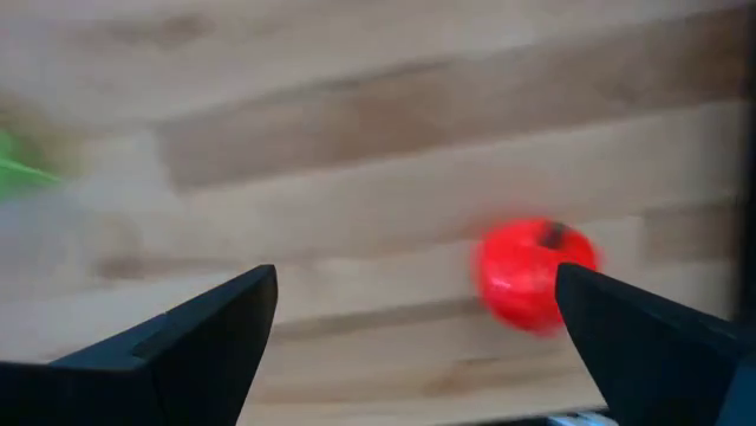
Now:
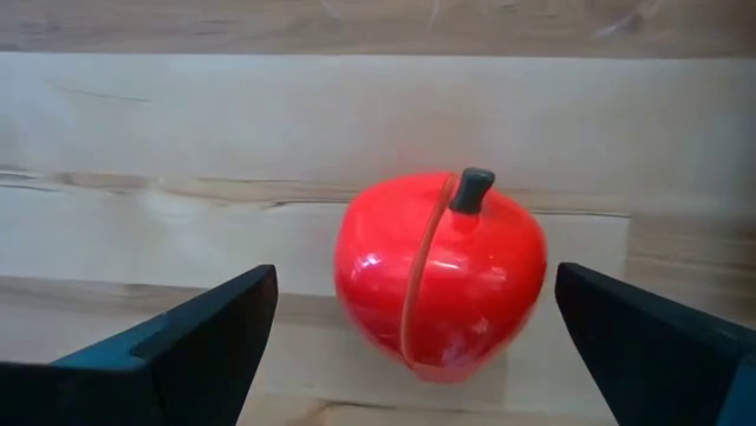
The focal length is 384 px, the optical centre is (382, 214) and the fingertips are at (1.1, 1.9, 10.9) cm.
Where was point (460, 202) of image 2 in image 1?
[547, 242]
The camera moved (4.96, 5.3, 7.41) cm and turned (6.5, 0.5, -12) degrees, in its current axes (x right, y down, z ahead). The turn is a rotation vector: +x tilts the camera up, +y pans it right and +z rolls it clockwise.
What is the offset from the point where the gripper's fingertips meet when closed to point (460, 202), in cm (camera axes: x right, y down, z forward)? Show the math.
Same point in image 1: (547, 242)
Lens distortion: small
Without the rotation = (547, 242) rotated by (-6.5, -0.5, 12) degrees = (532, 320)
Parallax in y = 320 - 202 = 118 px
Pixels from centre = 320 - 214 = 106 px
Depth = (focal length · move down - pixels from centre · move ahead) / parallax = (384 · 5.3 - 106 · 7.41) / 118 = (2035.2 - 785.46) / 118 = 1249.74 / 118 = 10.6 cm
Right of the camera = (x - centre x) · depth / focal length = (460 - 382) · 10.6 / 384 = 2.2 cm
Down from the camera = (y - centre y) · depth / focal length = (202 - 214) · 10.6 / 384 = -0.3 cm
From the fingertips = (right, down, depth) - fingertips = (2.2, -0.3, 10.6) - (1.1, 1.9, 10.9) = (1.1, -2.2, -0.3) cm
If I closed now, would that point be between the fingertips? no
